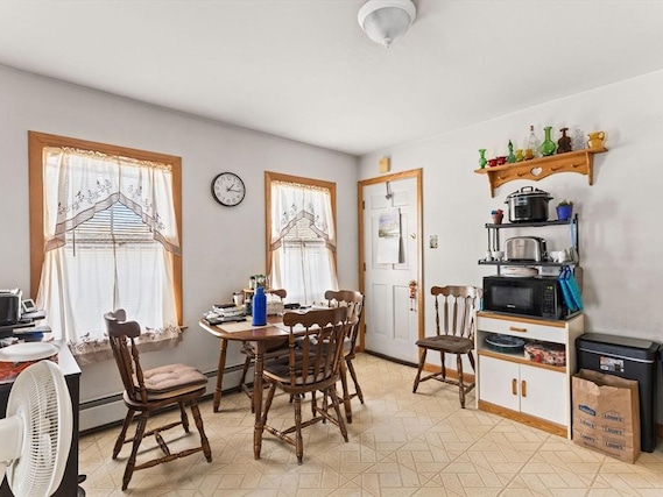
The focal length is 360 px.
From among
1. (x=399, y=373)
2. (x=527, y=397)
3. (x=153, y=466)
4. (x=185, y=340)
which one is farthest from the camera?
(x=399, y=373)

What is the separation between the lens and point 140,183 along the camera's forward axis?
3.02 metres

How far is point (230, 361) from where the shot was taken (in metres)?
3.48

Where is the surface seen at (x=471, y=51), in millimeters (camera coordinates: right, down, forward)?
(875, -1228, 2216)

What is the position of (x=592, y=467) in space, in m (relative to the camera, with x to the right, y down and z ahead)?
(1.58, 1.33, 2.12)

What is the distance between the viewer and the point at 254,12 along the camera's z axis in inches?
74.1

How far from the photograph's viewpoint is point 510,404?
2.74 metres

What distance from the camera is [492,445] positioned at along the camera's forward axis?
2408 mm

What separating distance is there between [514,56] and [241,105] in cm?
209

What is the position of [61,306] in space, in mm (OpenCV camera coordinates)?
(-1889, 409, 2624)

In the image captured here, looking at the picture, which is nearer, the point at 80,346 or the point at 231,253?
the point at 80,346

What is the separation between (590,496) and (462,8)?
8.71 ft

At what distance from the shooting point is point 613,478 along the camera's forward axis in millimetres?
2006

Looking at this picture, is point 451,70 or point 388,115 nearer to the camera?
point 451,70

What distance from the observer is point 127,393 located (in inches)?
85.6

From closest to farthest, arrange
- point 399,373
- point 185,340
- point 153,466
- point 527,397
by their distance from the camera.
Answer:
point 153,466 < point 527,397 < point 185,340 < point 399,373

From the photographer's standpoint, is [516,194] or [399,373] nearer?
[516,194]

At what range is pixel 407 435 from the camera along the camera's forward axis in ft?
8.37

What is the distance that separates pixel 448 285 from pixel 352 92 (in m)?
2.10

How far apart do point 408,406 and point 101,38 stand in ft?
10.9

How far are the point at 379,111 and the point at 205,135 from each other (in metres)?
1.60

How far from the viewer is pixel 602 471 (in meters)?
2.07

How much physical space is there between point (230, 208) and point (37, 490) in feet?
9.32
